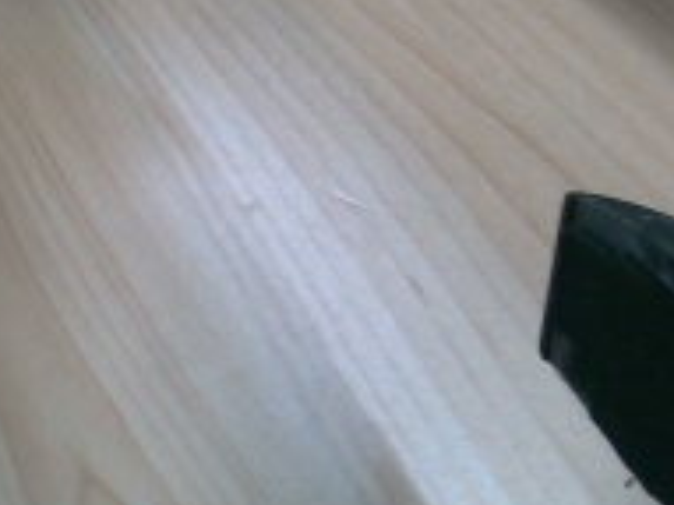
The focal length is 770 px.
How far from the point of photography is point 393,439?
160 millimetres

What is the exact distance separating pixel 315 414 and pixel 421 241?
46 mm

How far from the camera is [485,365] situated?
16.9 cm

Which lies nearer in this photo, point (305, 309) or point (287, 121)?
point (305, 309)

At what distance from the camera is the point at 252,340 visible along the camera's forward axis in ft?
0.544

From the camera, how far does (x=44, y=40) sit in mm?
197

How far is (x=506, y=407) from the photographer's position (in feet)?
0.543

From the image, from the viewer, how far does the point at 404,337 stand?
0.557 feet

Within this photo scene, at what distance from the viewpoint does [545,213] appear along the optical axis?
186mm

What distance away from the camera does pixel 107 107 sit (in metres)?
0.189

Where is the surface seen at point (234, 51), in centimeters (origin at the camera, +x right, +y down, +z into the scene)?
(-2.7, -5.3, 20.0)

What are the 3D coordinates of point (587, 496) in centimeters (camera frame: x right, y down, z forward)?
(4.5, 4.5, 16.0)

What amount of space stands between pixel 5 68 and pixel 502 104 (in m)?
0.129

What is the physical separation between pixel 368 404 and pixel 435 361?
1.7cm

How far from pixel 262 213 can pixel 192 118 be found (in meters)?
0.033

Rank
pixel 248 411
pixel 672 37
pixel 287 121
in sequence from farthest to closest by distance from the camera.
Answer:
pixel 672 37, pixel 287 121, pixel 248 411

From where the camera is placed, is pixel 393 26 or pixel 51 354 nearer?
pixel 51 354

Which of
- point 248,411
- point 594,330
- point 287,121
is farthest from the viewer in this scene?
point 287,121

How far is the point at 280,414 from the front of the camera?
0.160m

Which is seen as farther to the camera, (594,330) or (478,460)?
(478,460)

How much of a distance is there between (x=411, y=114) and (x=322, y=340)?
6.3cm

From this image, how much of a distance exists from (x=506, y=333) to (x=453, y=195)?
0.111ft

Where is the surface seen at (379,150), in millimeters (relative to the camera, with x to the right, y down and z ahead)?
(9, -25, 190)
